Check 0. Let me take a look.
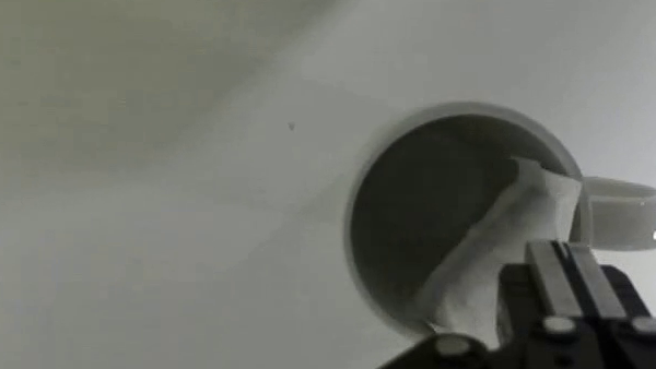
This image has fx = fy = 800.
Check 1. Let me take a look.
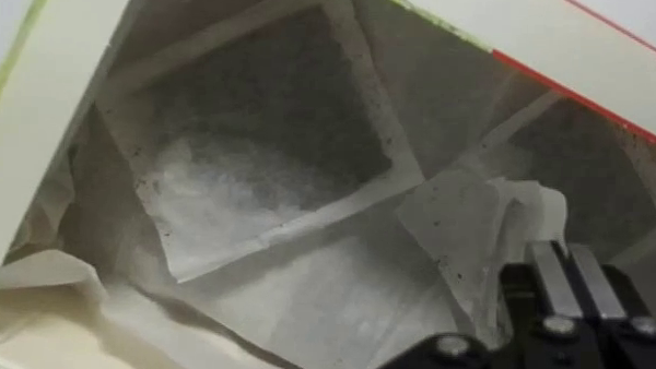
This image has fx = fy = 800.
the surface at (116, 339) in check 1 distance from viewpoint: 220 millimeters
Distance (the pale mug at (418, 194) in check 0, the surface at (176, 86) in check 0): 103 millimeters
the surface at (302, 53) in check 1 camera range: 229 millimeters
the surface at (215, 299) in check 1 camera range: 244 millimeters
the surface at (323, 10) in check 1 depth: 226 millimeters
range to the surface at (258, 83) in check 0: 319 millimeters
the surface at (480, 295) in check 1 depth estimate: 240 millimeters
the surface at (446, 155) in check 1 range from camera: 236 millimeters
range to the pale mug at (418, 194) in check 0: 321 millimeters
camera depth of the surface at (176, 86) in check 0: 320 millimeters
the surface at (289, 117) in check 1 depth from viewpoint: 231 millimeters
